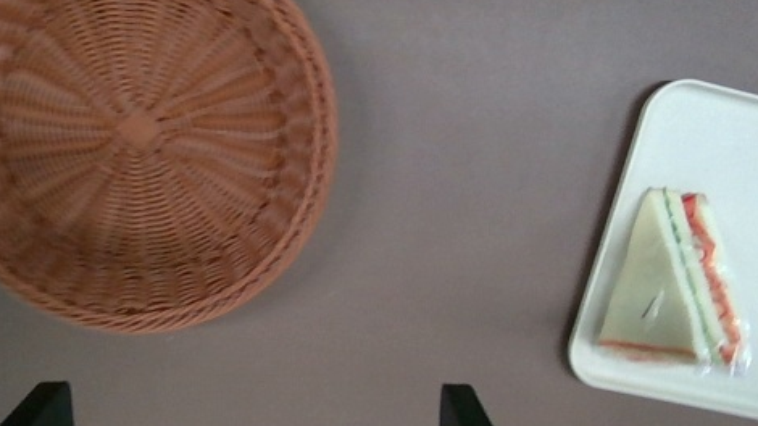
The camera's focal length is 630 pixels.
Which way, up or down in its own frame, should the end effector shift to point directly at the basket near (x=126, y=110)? Up.
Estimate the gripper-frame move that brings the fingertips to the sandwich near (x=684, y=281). 29.2 cm right / 6.2 cm down / 28.8 cm forward.
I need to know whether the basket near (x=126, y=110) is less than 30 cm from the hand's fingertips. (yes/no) No.
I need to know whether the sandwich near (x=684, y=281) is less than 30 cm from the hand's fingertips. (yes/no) No.
